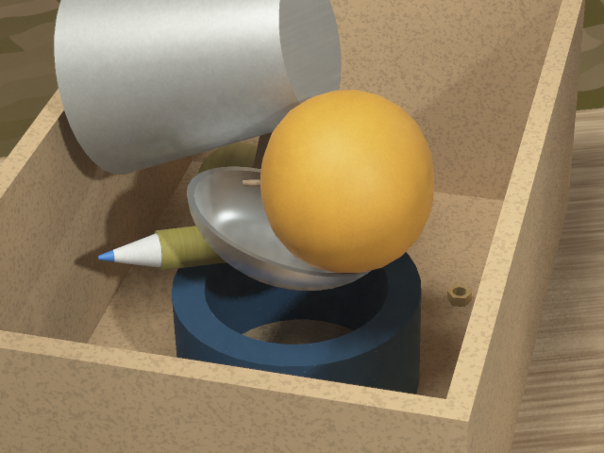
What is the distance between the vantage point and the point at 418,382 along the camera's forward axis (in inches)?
27.95

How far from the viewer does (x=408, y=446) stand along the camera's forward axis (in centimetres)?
53.1

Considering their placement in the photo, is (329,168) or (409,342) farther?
(409,342)

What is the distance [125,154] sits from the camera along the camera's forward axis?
67.1cm

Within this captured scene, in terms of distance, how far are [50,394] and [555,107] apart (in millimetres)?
244

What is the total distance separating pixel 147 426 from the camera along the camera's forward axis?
55.6cm

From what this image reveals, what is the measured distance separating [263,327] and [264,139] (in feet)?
0.279

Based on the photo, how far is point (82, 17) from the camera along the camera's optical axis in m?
0.656

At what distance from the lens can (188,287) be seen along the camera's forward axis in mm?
691

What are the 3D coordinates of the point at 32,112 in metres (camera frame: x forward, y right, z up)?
(2.660, -0.428, 0.181)

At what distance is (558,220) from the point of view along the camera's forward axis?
0.773m

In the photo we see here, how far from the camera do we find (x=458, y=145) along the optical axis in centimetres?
81.0

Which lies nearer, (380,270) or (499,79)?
(380,270)

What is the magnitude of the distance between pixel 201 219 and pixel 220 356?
0.190 feet

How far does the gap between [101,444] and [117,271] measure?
207mm

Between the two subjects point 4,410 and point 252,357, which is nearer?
point 4,410

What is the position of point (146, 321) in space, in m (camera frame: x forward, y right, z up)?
(0.750, -0.070, -0.043)
